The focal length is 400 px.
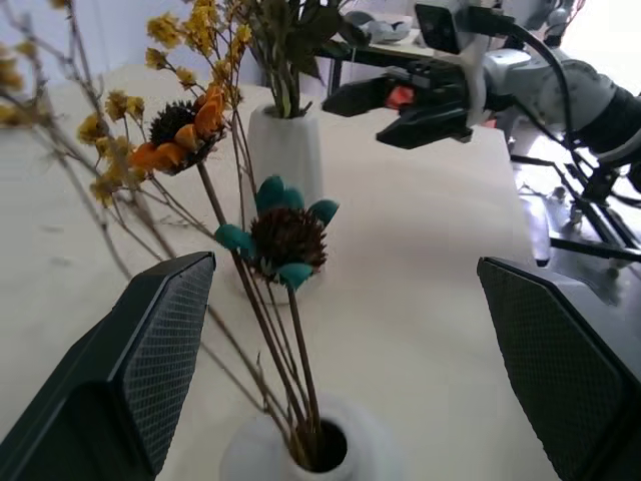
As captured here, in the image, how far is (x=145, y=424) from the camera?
6.5 cm

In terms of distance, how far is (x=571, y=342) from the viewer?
67 mm

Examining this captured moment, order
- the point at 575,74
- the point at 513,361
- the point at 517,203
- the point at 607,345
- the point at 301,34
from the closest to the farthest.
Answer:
the point at 607,345 → the point at 513,361 → the point at 301,34 → the point at 575,74 → the point at 517,203

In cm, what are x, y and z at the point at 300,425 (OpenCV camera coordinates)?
(-0.8, 7.1, 15.3)

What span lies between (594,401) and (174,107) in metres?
0.143

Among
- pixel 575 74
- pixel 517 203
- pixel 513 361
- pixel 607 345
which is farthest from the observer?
pixel 517 203

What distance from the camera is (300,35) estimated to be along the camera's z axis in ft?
0.759

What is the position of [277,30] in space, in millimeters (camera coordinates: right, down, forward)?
(-25, -124, 230)

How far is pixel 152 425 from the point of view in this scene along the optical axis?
67 mm

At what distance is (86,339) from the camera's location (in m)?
0.065

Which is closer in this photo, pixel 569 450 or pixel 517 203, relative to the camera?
pixel 569 450

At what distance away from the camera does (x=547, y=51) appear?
0.309 metres

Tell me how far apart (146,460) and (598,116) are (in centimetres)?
40.7

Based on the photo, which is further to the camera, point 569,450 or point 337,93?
point 337,93

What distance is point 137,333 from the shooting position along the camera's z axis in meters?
0.064

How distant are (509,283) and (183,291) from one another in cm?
7.1

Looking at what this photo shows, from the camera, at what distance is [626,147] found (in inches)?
13.47

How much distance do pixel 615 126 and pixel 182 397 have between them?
40.3 centimetres

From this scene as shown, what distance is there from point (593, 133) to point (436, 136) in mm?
161

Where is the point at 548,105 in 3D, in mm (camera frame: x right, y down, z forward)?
(196, -117, 337)

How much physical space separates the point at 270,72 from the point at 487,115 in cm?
19.3

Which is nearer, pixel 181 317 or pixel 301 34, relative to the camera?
pixel 181 317

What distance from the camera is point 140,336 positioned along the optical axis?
64 mm
